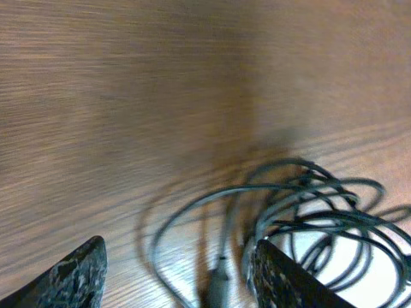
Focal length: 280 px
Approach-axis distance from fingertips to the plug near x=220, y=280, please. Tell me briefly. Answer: Around 57 millimetres forward.
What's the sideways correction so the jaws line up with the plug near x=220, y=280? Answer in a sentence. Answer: That's 24 millimetres right.
